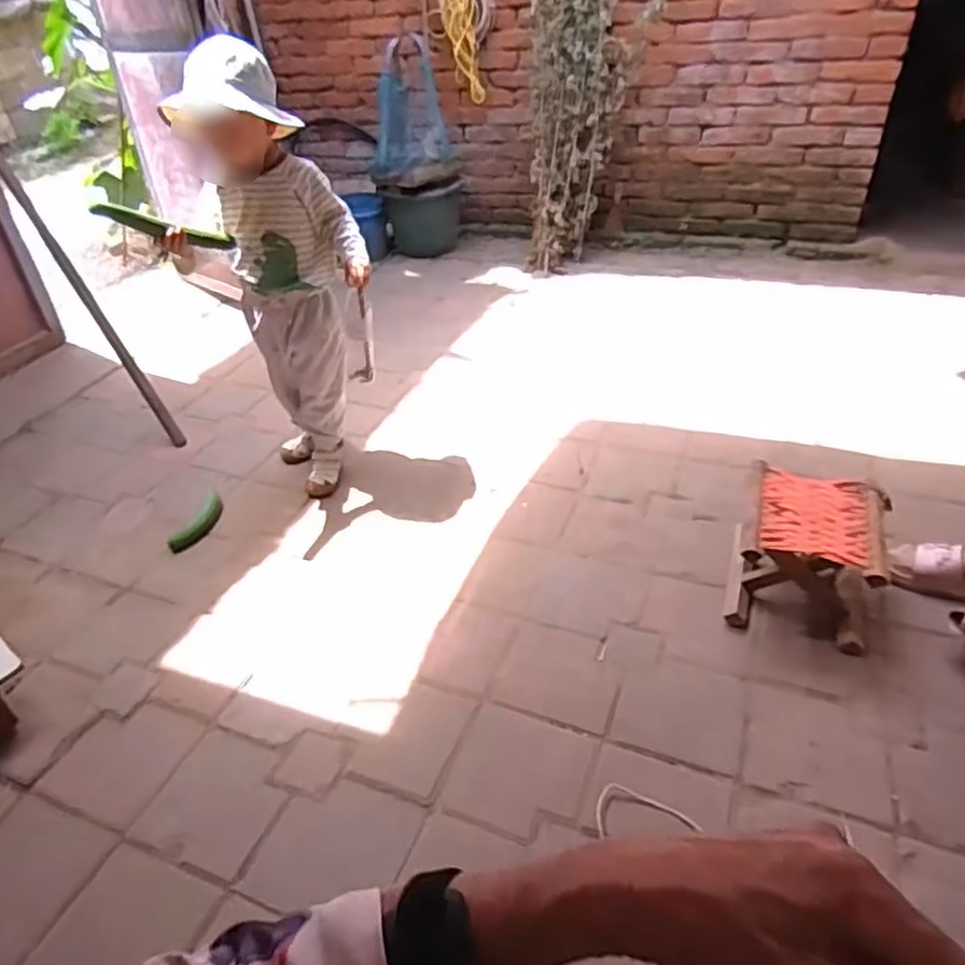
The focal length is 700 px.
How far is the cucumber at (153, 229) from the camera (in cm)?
134.2
